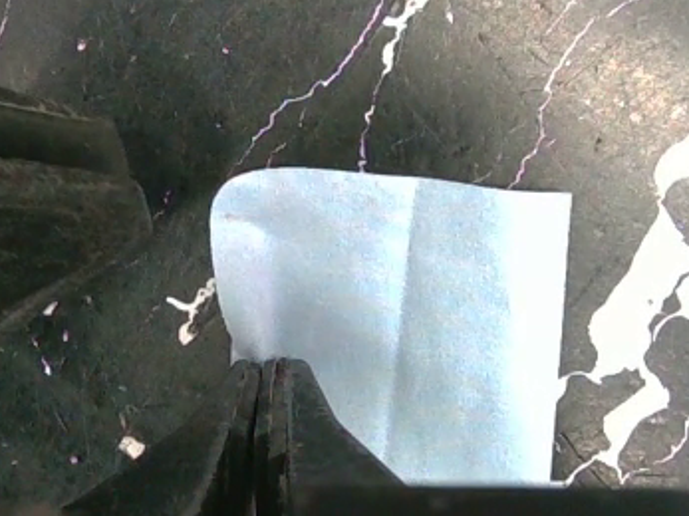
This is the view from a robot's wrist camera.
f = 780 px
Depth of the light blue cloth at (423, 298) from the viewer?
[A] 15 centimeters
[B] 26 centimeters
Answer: A
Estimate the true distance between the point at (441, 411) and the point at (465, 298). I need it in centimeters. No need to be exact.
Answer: 2 centimeters
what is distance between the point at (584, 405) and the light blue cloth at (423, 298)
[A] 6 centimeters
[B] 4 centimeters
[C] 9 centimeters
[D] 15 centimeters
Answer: B
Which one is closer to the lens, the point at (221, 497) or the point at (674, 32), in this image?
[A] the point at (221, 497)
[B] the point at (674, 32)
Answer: A
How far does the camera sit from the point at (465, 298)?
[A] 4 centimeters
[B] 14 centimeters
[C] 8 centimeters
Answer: B
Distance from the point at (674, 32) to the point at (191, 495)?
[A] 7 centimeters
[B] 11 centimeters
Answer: B
